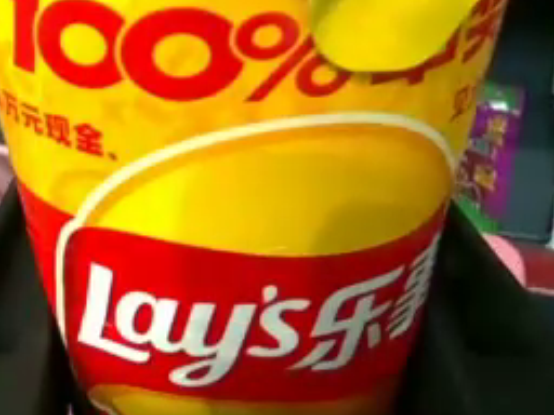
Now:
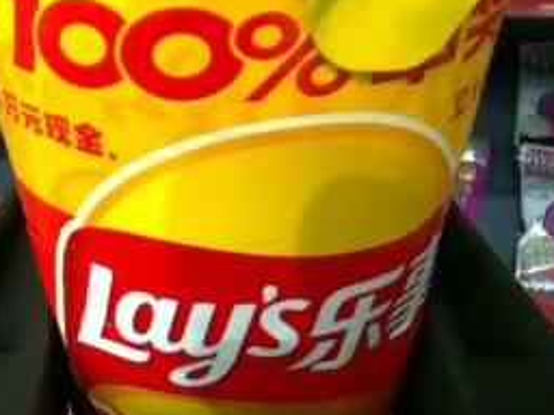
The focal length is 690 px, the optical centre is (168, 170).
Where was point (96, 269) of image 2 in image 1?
on the gripper
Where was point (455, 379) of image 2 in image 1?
on the gripper
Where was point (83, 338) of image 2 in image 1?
on the gripper
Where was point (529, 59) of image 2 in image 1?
out of view
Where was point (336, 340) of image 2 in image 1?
on the gripper
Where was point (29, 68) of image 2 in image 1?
on the gripper
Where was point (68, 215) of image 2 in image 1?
on the gripper
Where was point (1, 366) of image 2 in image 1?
on the gripper
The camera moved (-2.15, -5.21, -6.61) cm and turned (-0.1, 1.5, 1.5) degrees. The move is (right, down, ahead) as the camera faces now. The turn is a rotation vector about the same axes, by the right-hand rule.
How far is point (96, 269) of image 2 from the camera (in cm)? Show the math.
Match in image 1: it moves with the camera, so can't triangulate
Depth by eye ≈ 6.9 cm
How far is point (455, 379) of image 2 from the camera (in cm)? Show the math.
Match in image 1: it moves with the camera, so can't triangulate
Depth by eye ≈ 7.2 cm
